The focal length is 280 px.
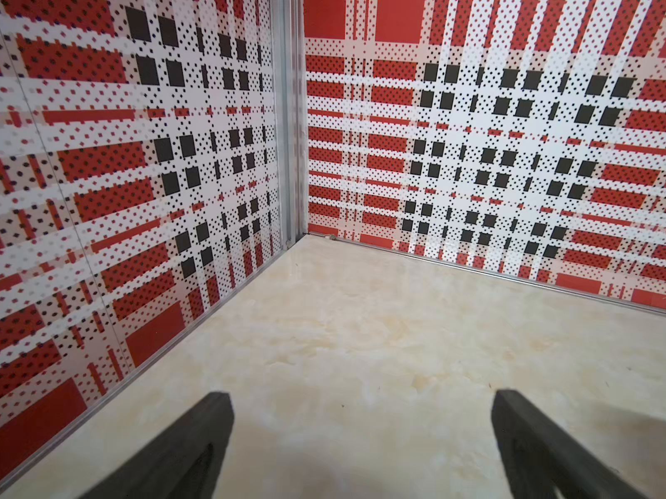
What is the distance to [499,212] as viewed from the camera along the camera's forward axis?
1.503 feet

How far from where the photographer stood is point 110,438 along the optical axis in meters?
0.232

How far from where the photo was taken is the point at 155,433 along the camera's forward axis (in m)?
0.234

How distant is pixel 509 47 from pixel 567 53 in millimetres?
73

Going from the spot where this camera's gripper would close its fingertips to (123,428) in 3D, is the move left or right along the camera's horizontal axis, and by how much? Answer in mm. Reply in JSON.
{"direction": "left", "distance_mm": 172}

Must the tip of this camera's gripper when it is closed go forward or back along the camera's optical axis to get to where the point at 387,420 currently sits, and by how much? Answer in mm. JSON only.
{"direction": "forward", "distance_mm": 145}

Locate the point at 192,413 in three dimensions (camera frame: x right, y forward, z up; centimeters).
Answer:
(-4.0, 8.6, -4.4)

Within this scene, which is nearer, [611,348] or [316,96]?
[611,348]

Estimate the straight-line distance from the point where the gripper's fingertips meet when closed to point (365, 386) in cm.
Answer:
19.0

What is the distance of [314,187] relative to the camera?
56.2cm

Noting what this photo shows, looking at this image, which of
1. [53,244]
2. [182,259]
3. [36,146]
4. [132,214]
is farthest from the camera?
[182,259]

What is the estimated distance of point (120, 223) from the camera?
11.42 inches

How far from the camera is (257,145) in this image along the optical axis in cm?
45.3

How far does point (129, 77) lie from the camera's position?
269 millimetres

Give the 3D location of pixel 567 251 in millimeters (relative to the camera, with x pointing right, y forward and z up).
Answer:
(403, 444, -4)

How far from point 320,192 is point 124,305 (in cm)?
35.3

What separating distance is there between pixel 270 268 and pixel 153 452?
0.371m

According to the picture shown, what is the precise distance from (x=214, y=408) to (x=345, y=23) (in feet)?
1.620

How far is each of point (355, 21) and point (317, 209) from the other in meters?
0.301

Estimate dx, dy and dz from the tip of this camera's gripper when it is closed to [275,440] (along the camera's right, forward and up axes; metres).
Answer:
(-0.053, 0.133, -0.091)

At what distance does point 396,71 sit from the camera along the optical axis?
421 mm

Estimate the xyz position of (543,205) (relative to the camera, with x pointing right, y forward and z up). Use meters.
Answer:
(0.346, 0.427, 0.068)

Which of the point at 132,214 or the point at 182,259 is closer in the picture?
the point at 132,214

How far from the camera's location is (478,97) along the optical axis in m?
0.398

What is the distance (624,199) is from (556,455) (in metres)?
0.522

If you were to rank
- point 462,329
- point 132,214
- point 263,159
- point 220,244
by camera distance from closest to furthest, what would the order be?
point 132,214 → point 462,329 → point 220,244 → point 263,159
